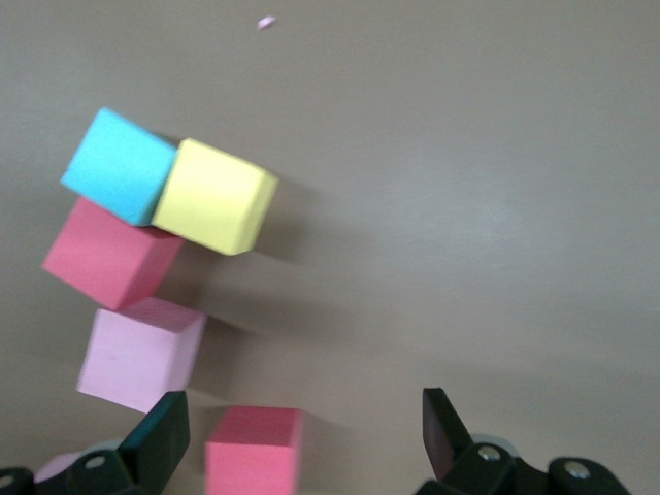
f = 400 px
For this image, determine the depth of the spot at column 354, row 287. Answer: 32.9 cm
Is the spot at column 184, row 66 nearer than 20 cm to the camera or not? Answer: No
What's the distance to the spot at column 53, row 137 from the camera position? Answer: 32.3 cm
How far do you reckon the spot at column 354, row 287 is from the spot at column 348, row 291? Answer: 0.6 cm
the camera and the spot at column 91, row 381 less than 70 cm apart? Answer: Yes
the depth at the spot at column 475, row 233? Answer: 32.4 cm
Depth estimate for the spot at column 461, row 184, please. Answer: 32.1 cm
Using depth, how far is the spot at column 184, row 66 from the spot at column 53, row 137? Answer: 12.3 cm
